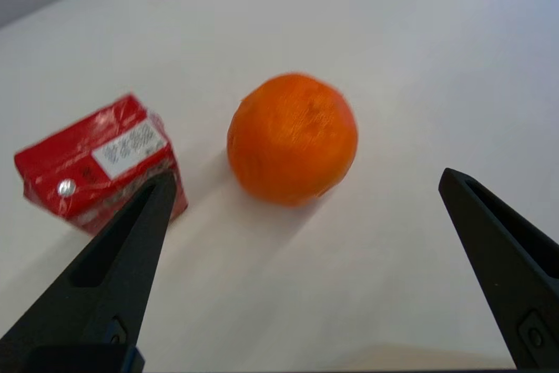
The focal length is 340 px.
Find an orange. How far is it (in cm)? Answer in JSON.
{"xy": [293, 138], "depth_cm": 17.0}
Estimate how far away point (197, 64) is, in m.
0.254
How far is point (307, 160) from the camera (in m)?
0.171
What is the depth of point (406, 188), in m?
0.255
